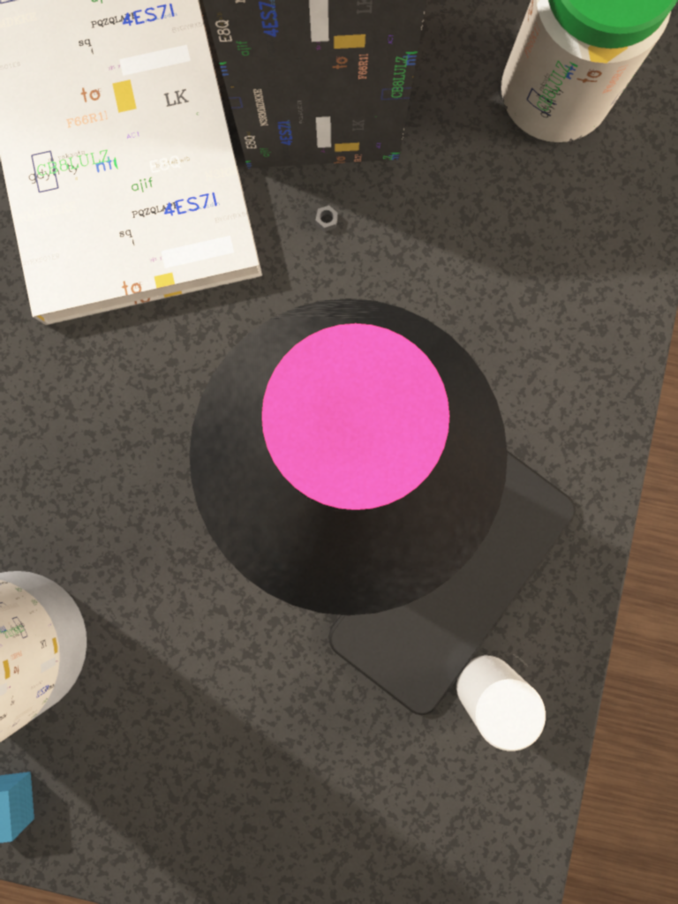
lens-to-cylinder at pixel (500,704) distance	0.350m.
lens-to-point at (523,578) distance	0.405m.
lens-to-bottle at pixel (350,453) distance	0.107m.
lens-to-nut at pixel (329,212) distance	0.428m.
lens-to-point at (497,786) distance	0.403m.
lens-to-point at (366,780) distance	0.403m.
